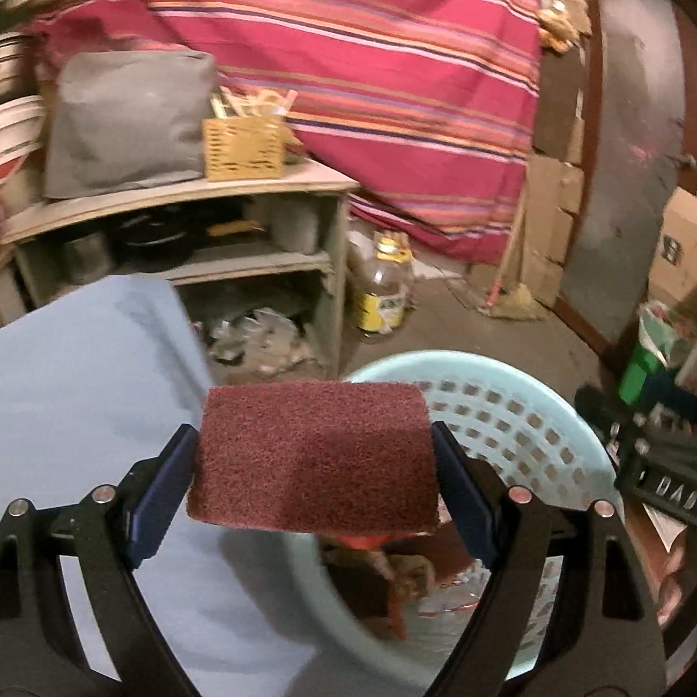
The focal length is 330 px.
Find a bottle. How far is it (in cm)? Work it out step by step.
Pixel: (383, 284)
Edge pixels: (382, 338), (385, 232)
Apparent span = √((385 − 382)² + (338 − 232)²) = 106 px
Physical span ≈ 33.6 cm
Distance = focal length × physical span ÷ apparent span = 330 × 33.6 ÷ 106 = 104.6 cm
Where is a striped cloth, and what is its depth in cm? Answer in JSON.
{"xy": [416, 100], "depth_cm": 80.9}
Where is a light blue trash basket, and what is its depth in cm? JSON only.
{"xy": [505, 417], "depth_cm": 26.1}
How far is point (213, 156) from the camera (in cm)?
54.9
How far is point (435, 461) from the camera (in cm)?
9.7
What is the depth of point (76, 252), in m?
0.620
